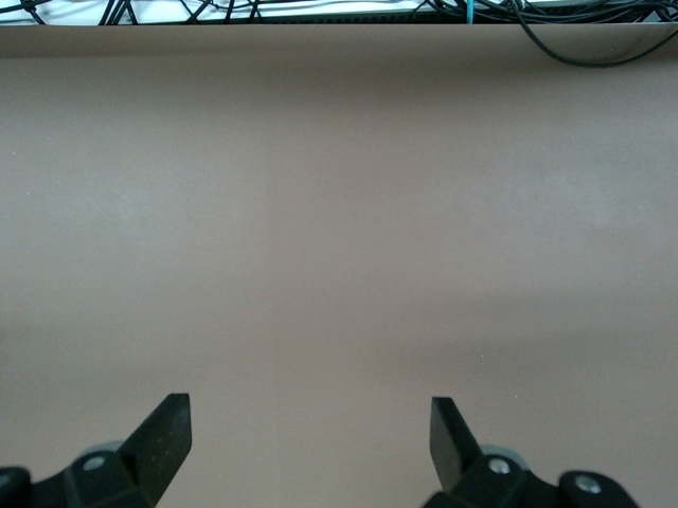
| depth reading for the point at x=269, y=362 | 58.2cm |
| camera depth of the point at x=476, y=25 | 56.9cm |
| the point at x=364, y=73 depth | 56.7cm |
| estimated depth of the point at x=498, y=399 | 59.4cm |
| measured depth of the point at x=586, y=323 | 59.3cm |
